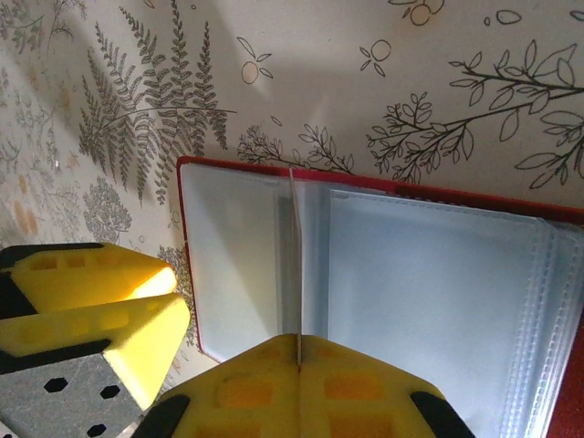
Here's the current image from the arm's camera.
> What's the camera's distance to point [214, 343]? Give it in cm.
About 17.6 centimetres from the camera.
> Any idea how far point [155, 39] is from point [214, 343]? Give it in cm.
My estimate is 14.7 centimetres.
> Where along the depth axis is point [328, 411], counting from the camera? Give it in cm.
About 5.9 centimetres.
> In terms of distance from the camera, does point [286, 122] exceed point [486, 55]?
yes
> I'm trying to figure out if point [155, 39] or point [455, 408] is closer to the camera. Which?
The nearer one is point [455, 408].
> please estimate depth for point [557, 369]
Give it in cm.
8.0 centimetres from the camera.
